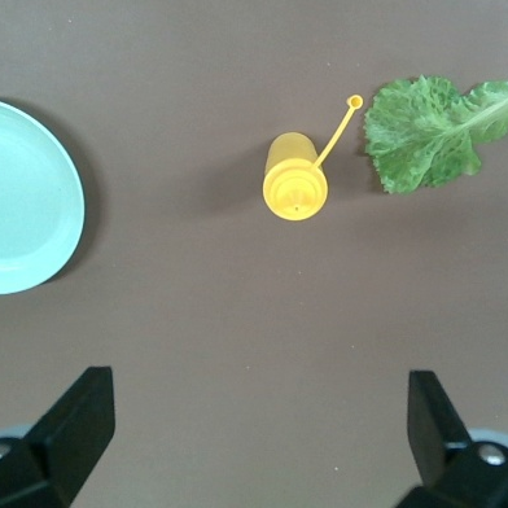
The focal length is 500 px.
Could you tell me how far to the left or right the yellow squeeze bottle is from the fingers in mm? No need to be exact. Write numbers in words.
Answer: right: nine millimetres
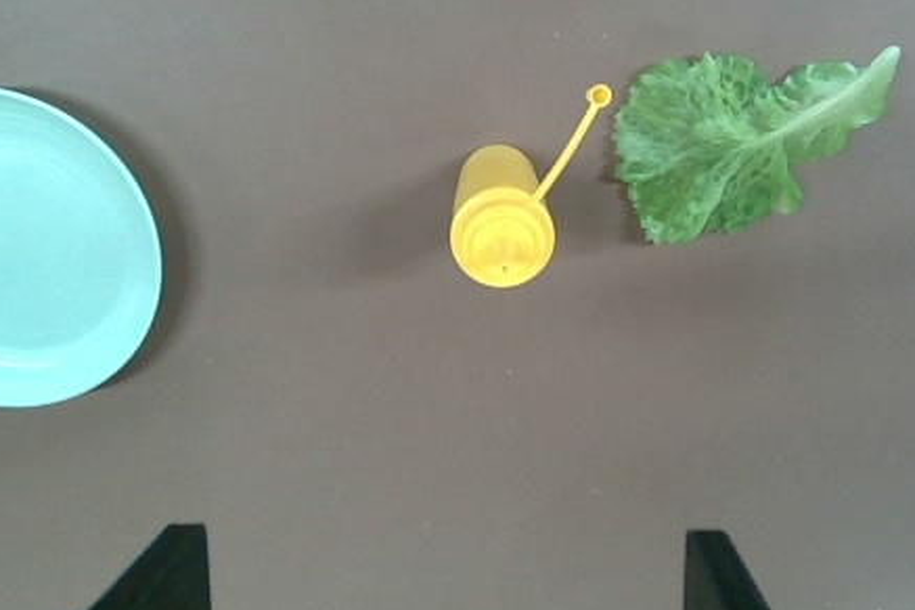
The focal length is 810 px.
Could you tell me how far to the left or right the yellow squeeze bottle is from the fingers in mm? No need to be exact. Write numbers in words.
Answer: right: nine millimetres
